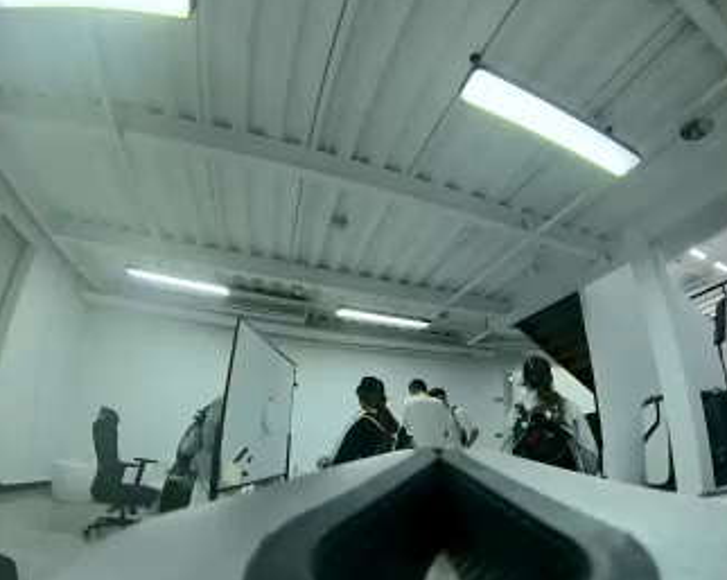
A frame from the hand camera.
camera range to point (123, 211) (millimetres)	2972
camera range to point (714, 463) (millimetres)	1608
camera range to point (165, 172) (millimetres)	2473
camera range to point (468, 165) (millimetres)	2165
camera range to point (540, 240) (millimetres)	2476
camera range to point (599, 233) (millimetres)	2627
